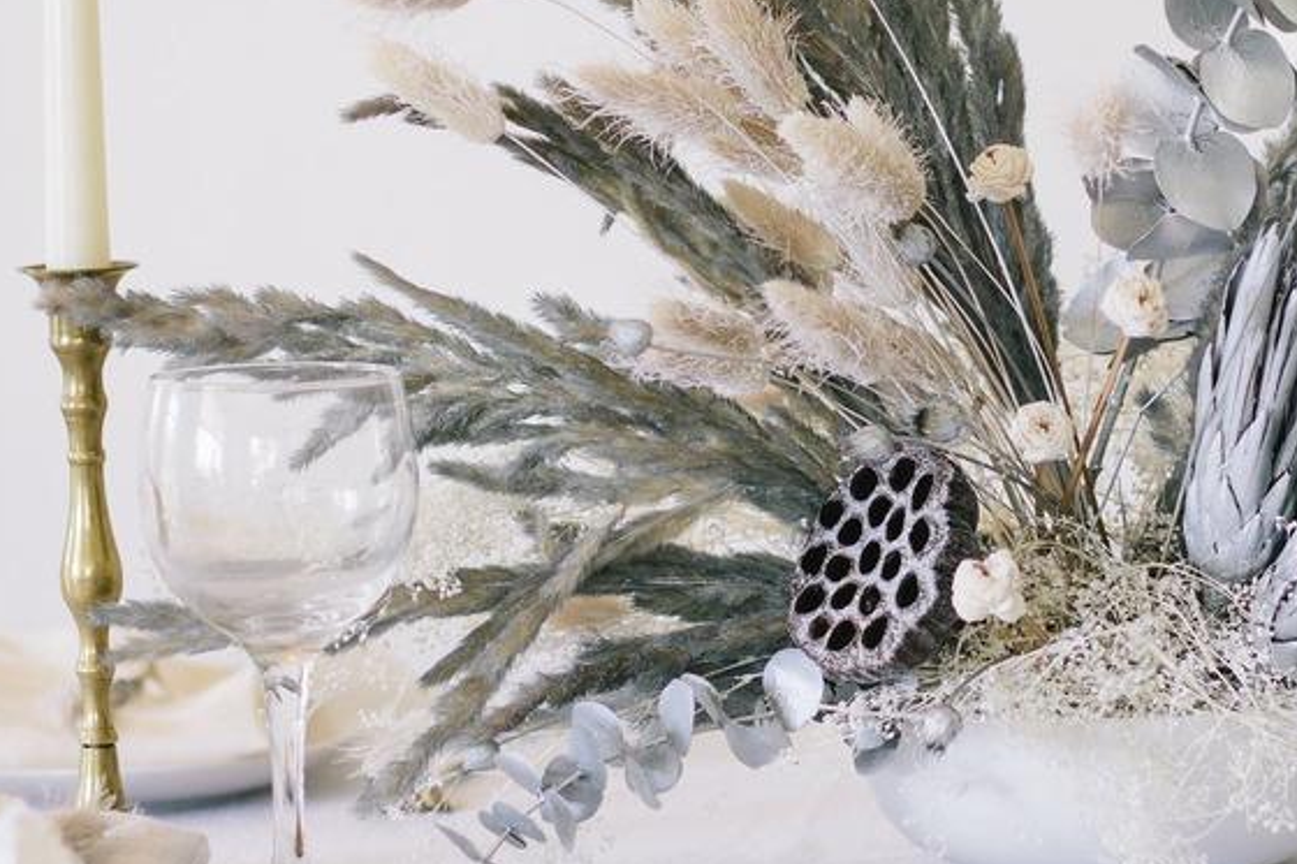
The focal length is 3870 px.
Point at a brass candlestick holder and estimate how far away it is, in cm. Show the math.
Location: (91, 531)
Edge pixels: (75, 272), (103, 802)
Apparent size = √((103 − 75)² + (802 − 272)²) = 531 px
Actual size ≈ 19.7 cm
Depth = focal length × actual size / apparent size = 3870 × 19.7 / 531 = 143.6 cm
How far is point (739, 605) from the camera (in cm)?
142.1
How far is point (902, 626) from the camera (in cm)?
127.2
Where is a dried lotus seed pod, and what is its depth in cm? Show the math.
Location: (885, 561)
Edge pixels: (832, 679), (934, 448)
Apparent size = √((934 − 832)² + (679 − 448)²) = 253 px
Actual size ≈ 8.4 cm
Depth = focal length × actual size / apparent size = 3870 × 8.4 / 253 = 128.5 cm
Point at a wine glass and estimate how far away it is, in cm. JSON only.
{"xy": [281, 568], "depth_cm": 124.8}
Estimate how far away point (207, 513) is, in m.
1.247
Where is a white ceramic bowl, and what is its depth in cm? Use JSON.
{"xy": [1094, 807], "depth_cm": 125.3}
